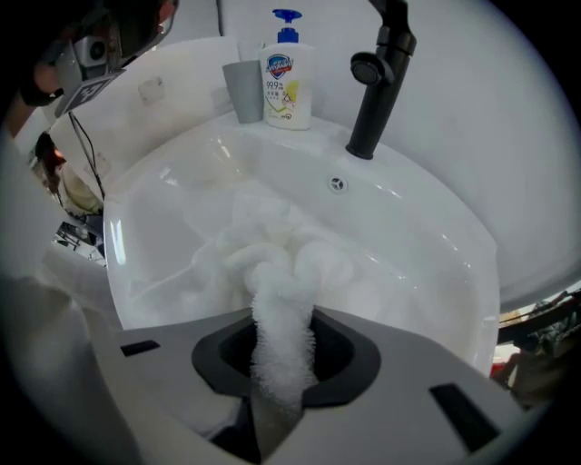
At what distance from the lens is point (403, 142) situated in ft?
0.576

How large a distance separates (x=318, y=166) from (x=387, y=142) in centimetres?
16.2

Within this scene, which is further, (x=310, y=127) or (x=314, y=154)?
(x=310, y=127)

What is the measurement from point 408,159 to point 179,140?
18.14 inches

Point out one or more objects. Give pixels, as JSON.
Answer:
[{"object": "white towel", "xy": [273, 263]}, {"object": "sink", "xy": [427, 244]}]

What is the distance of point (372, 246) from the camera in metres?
0.201

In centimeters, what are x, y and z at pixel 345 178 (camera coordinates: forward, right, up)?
(17.2, 7.6, 8.0)

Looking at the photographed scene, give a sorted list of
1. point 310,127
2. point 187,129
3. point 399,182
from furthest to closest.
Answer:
point 187,129
point 310,127
point 399,182

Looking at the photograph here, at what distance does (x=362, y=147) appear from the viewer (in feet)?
0.521

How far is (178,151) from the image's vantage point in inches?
8.01

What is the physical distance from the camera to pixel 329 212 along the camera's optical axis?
21.8cm

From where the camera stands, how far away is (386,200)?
0.502 ft

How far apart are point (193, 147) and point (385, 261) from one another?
1.331 feet

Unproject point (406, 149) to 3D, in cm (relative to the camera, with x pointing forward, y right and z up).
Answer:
(18.0, 21.2, 16.0)

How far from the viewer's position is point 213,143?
8.56 inches

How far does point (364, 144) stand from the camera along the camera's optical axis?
155 mm

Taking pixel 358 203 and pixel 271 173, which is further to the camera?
pixel 271 173

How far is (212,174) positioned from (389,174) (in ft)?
1.021
